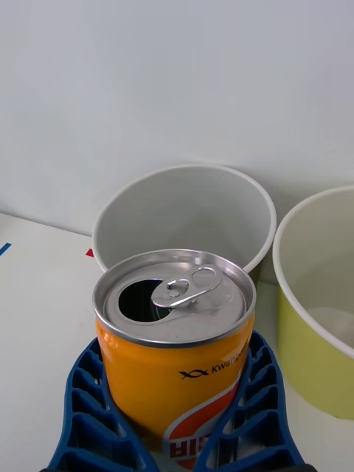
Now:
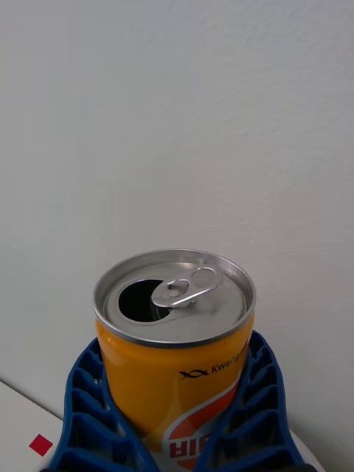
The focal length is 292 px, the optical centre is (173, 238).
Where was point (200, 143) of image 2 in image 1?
out of view
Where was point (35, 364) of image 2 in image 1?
[76, 200]
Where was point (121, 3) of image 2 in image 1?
out of view
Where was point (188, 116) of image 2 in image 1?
out of view
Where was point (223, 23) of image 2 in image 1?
out of view
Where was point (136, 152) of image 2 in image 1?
out of view
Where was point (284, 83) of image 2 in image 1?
out of view
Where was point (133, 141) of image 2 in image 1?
out of view
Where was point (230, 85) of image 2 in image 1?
out of view
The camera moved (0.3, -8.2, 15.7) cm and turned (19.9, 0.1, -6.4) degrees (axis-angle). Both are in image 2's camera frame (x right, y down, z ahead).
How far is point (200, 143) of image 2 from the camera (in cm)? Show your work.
In image 1: out of view, so can't triangulate
Depth by eye ≈ 20.8 cm
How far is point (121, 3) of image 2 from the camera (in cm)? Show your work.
In image 1: out of view, so can't triangulate
Depth by eye ≈ 19.4 cm
